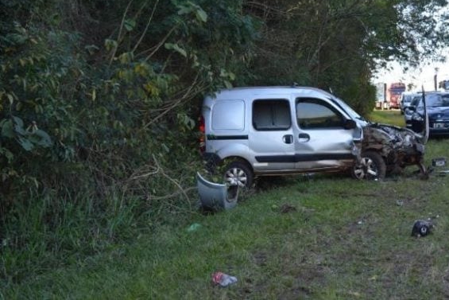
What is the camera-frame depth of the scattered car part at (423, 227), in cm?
709.8
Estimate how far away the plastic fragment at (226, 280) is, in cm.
549.2
